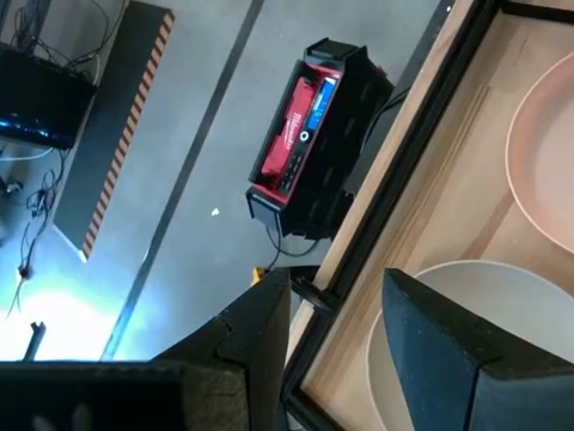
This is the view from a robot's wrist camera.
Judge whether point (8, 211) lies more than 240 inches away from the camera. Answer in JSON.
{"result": false}
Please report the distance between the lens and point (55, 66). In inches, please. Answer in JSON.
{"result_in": 93.2}
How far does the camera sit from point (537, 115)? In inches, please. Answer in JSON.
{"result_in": 12.9}
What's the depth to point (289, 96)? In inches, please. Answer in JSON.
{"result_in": 40.3}
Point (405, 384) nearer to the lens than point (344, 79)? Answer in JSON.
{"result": true}
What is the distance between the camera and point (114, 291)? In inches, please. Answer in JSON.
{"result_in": 85.5}
